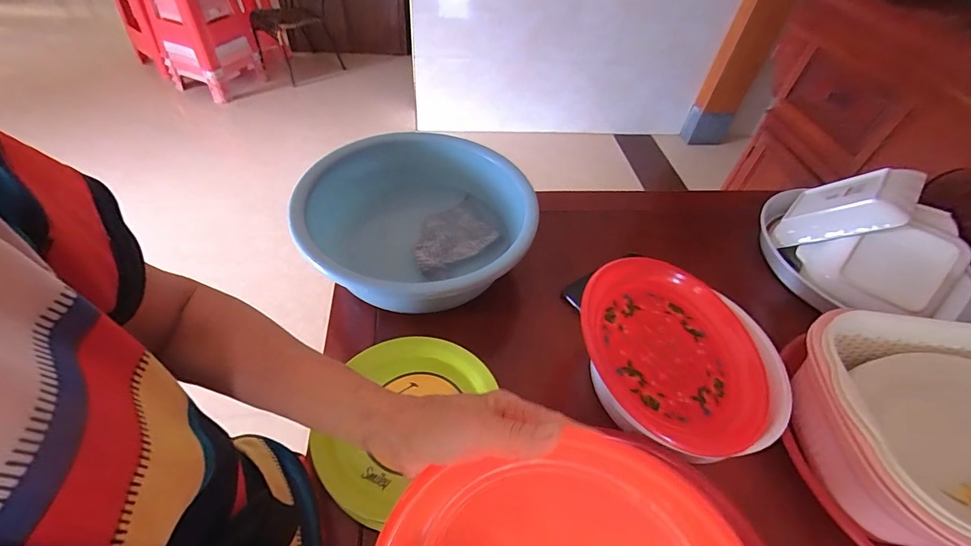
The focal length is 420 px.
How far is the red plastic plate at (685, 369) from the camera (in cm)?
47.6
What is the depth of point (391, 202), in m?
0.547
